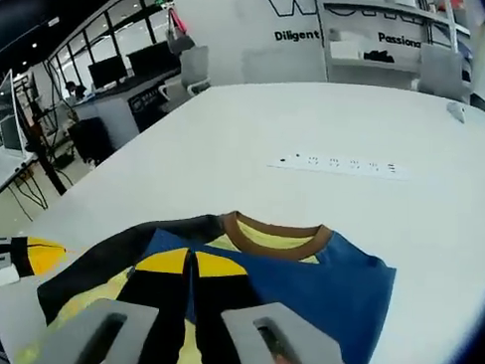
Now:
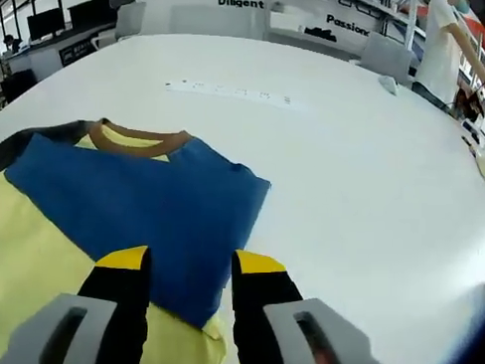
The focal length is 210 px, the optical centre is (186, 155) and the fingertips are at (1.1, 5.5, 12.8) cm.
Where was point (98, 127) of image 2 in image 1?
[234, 224]
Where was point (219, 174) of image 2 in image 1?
[361, 271]
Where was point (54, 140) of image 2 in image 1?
[181, 237]
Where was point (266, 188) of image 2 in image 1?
[394, 276]
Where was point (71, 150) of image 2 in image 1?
[208, 252]
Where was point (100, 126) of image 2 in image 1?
[235, 222]
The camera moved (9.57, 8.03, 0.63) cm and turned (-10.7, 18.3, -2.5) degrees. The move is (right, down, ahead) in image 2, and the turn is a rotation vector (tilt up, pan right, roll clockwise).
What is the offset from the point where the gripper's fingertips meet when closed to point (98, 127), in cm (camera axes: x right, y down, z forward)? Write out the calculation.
Same point in image 1: (234, 224)
Lens distortion: too large to triangulate
Depth ≈ 27.5 cm
Right of the camera ≈ -12.4 cm
Down from the camera ≈ -3.8 cm
Offset = (right, down, depth) - fingertips = (-12.4, -3.8, 27.5) - (1.1, 5.5, 12.8) = (-13.5, -9.3, 14.7) cm
Between the fingers? no
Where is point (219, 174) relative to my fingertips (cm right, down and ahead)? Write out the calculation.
Same point in image 1: (361, 271)
Lens distortion: too large to triangulate
Depth ≈ 21.1 cm
Right of the camera = (x - centre x) · depth / focal length = (219 - 186) · 21.1 / 210 = 3.3 cm
Down from the camera = (y - centre y) · depth / focal length = (174 - 155) · 21.1 / 210 = 1.9 cm
Offset = (right, down, depth) - fingertips = (3.3, 1.9, 21.1) - (1.1, 5.5, 12.8) = (2.2, -3.6, 8.3) cm
Between the fingers? no
